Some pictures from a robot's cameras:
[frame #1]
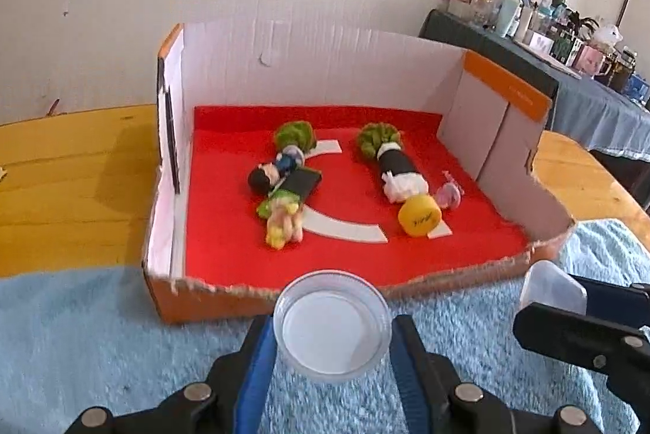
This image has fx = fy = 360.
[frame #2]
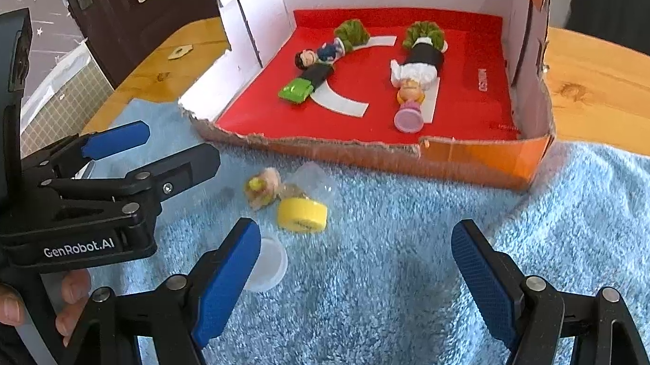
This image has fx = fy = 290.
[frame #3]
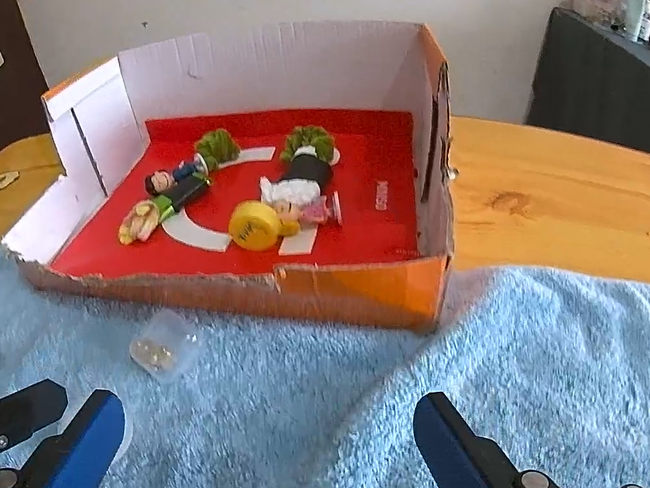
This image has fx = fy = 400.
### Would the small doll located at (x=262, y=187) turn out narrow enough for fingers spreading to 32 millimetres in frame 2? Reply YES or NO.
YES

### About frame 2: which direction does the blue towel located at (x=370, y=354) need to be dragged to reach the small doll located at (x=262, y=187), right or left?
Left

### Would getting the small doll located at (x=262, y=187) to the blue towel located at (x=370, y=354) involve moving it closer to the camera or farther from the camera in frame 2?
Closer

